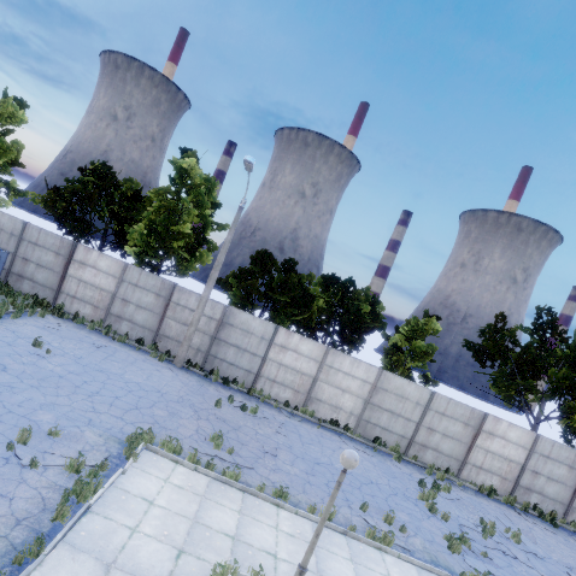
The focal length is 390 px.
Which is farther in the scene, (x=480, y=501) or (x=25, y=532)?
(x=480, y=501)

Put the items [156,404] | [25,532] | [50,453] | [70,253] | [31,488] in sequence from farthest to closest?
[70,253] → [156,404] → [50,453] → [31,488] → [25,532]

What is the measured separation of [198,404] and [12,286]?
519 inches

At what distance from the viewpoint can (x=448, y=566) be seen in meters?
11.0

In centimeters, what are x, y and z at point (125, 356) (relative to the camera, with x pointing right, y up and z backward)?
(-748, -317, -1728)

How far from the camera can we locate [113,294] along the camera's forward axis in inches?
792

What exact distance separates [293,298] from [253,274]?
2778 mm

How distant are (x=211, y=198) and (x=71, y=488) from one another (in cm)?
1847

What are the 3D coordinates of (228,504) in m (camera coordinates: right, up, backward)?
(-1.52, -5.48, -9.43)

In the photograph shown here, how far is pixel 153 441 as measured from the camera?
10511 mm

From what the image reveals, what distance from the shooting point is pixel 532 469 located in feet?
66.1

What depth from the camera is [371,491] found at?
13.9 meters

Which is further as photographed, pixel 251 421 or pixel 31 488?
pixel 251 421

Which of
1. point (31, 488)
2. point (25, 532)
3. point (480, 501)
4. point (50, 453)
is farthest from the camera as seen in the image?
point (480, 501)

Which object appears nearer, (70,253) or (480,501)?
(480,501)

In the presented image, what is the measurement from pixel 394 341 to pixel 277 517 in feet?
59.2

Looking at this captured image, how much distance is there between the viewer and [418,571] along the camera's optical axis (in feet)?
33.0

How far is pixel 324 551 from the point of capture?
30.2 feet

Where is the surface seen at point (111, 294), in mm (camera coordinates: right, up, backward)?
(-9466, -402, -20174)

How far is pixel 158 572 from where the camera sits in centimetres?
655

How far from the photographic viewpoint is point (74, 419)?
10.2m

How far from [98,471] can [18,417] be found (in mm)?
2876

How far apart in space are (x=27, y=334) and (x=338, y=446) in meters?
13.9
